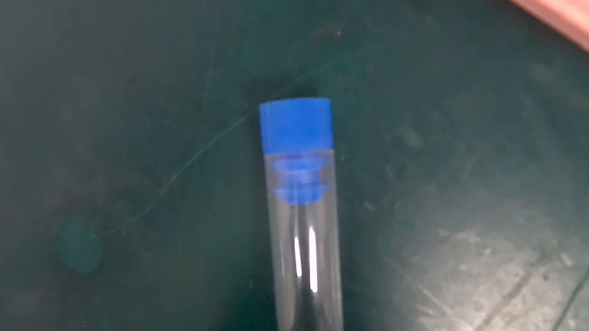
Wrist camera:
**Question:** Give me the longest visible dimension of the blue stopper located at [294, 119].
**Answer:** 1.5 cm

